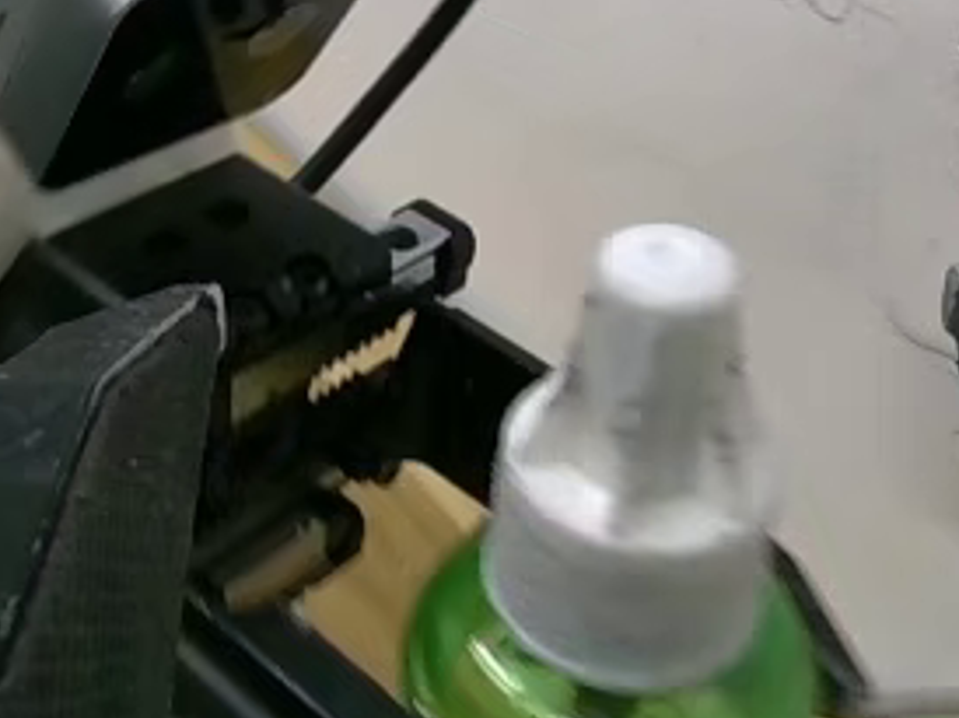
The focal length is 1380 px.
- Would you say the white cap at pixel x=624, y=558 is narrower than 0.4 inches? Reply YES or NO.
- NO
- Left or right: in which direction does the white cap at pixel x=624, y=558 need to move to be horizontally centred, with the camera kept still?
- left
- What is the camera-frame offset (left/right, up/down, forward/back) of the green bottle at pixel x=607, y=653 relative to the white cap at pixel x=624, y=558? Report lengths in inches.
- left: 0.0 inches; down: 0.4 inches; forward: 0.2 inches
